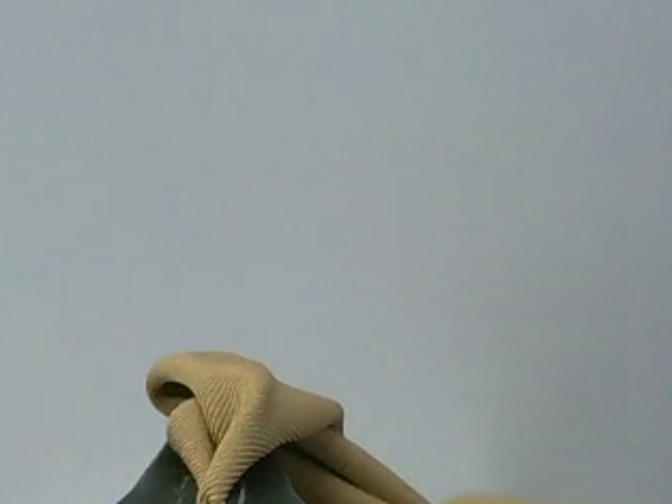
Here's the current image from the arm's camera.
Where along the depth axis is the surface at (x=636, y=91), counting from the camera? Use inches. 15.7 in.
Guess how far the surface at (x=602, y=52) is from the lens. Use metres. Estimated at 0.398 m.
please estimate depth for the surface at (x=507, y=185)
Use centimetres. Roughly 43.6 cm.
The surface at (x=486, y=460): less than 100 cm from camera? yes
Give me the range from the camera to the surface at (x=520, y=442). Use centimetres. Close to 50.0 cm.
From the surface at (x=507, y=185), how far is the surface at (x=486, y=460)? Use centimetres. Just about 17.7 cm.
